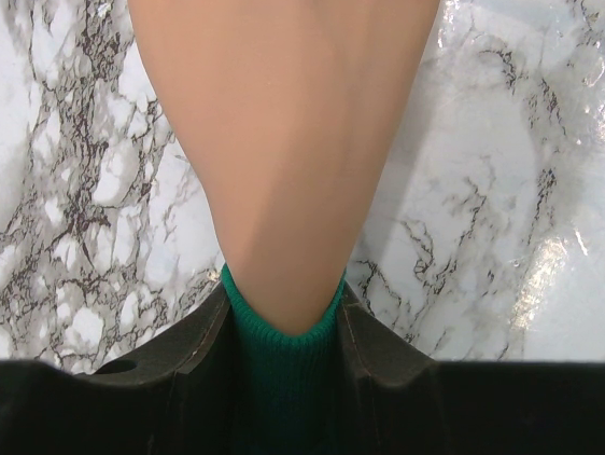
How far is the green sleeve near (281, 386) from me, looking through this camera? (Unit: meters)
approximately 0.111 meters

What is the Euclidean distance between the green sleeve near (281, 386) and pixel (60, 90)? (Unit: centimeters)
approximately 20.9 centimeters

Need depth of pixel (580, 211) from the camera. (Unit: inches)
approximately 6.6 inches

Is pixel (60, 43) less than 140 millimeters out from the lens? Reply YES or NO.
NO

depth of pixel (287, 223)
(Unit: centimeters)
approximately 11.1 centimeters

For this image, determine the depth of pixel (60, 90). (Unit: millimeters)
approximately 230 millimeters

